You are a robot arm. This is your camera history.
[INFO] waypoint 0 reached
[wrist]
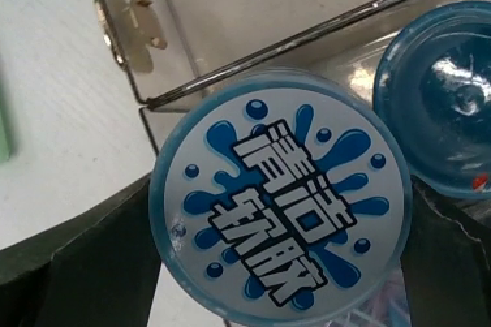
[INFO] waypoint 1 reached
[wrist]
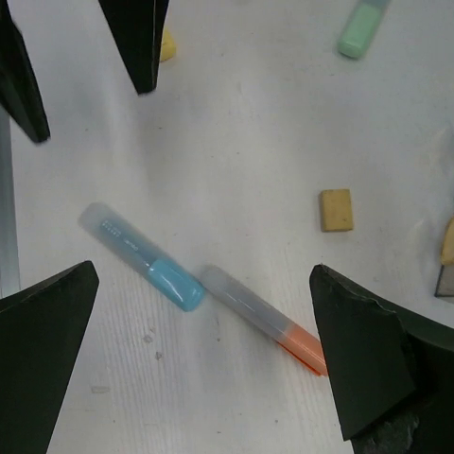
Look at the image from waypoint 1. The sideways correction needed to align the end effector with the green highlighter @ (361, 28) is 12.8 centimetres right.
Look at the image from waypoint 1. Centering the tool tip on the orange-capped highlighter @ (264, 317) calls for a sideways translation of 4.0 centimetres right.
